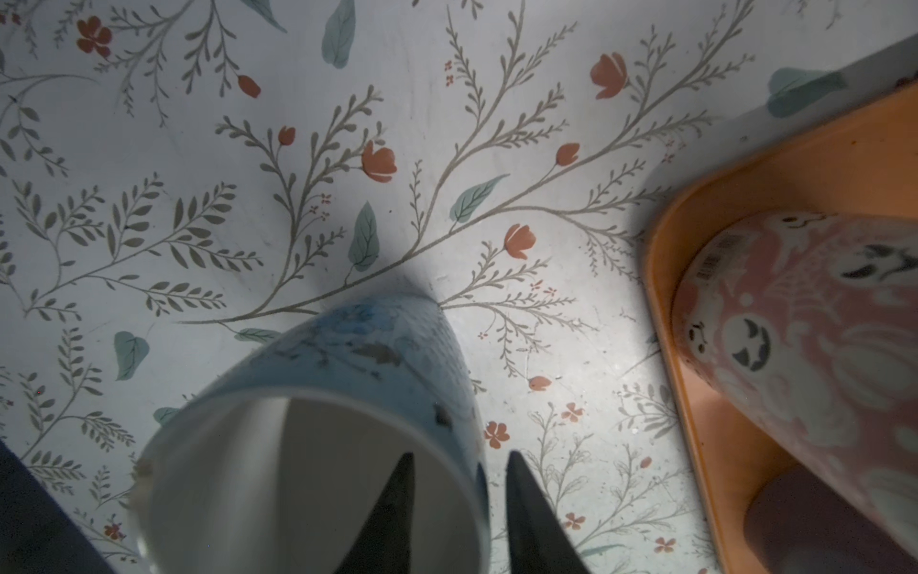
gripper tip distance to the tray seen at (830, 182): 19.2 cm.
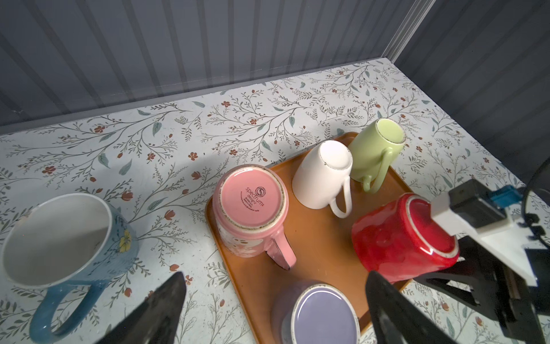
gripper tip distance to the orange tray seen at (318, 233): 24.9 cm.
